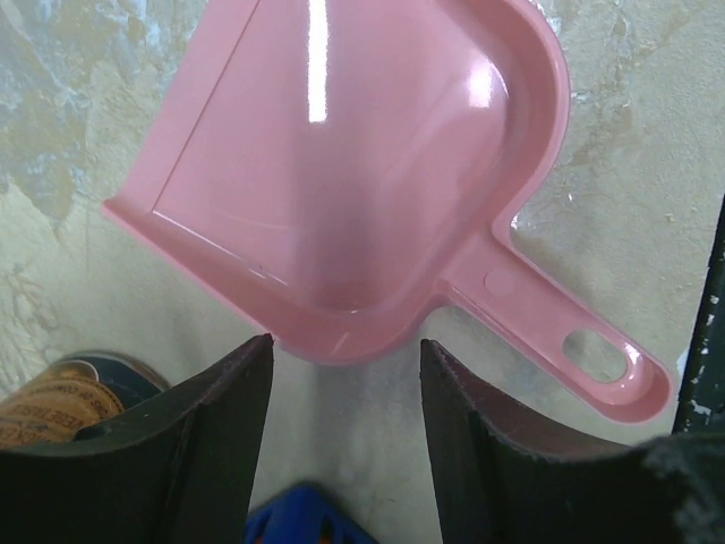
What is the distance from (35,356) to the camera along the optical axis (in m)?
0.213

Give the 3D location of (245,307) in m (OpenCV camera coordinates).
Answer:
(-0.052, 0.013, 0.184)

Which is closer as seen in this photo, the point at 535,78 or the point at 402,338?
the point at 535,78

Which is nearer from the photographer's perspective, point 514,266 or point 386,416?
point 514,266

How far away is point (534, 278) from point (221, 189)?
0.405 feet

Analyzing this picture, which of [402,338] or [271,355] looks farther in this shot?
[402,338]

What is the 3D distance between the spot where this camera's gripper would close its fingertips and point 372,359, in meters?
0.036

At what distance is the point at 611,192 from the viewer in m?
0.165

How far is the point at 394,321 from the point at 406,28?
10.9 centimetres

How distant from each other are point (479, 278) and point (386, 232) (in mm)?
43

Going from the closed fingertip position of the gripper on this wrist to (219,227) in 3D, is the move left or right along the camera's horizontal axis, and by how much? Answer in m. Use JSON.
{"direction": "left", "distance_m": 0.054}

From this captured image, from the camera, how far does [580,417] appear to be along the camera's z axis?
0.664ft

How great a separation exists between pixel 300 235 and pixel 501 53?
99 millimetres

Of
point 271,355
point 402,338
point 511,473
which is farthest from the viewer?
point 402,338

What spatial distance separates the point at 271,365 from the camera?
14.7 centimetres

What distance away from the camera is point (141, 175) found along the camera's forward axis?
17.6 cm

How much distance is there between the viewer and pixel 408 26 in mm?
151

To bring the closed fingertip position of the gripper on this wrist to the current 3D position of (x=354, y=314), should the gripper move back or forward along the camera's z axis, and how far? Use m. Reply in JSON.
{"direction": "forward", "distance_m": 0.041}

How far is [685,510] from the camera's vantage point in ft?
0.103

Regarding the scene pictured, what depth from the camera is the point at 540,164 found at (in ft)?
0.470

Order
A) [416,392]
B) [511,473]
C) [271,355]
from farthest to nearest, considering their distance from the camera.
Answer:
[416,392] → [271,355] → [511,473]

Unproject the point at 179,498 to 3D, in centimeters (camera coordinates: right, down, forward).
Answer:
(-3.3, 3.8, 7.5)

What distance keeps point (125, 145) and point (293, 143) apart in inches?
2.67

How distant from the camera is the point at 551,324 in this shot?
0.153m

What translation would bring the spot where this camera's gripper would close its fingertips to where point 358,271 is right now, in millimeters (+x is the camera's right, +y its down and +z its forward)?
(4, -26, 35)

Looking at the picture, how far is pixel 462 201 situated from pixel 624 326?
0.291 feet

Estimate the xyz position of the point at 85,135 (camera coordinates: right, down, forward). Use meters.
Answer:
(-0.112, -0.055, 0.172)
